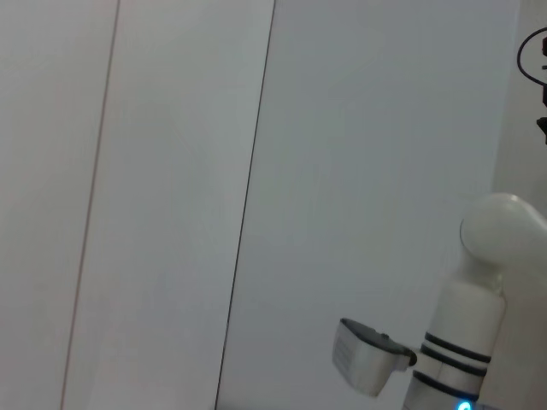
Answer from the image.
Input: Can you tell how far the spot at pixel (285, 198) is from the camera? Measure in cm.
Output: 90.8 cm
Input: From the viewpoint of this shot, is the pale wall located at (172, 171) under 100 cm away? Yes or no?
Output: yes
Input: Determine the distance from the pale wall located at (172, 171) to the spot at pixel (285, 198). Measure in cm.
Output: 27.2 cm
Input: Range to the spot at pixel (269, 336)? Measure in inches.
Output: 35.2 in
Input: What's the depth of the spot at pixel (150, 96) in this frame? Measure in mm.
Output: 625 mm
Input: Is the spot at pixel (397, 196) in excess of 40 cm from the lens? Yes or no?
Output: yes
